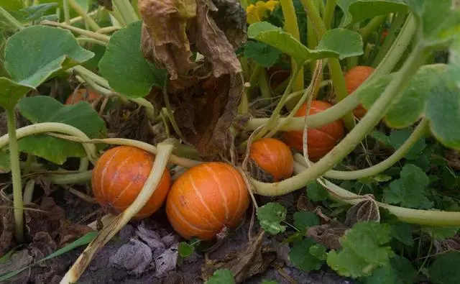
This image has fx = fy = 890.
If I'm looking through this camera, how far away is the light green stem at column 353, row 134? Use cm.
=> 157.7
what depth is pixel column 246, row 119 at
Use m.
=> 1.957
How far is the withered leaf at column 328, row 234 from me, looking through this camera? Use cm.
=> 170.3
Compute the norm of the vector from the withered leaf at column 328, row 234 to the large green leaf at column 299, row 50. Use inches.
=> 13.9
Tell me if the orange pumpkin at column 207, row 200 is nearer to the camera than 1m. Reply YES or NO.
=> NO.
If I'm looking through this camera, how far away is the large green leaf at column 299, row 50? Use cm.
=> 166.2
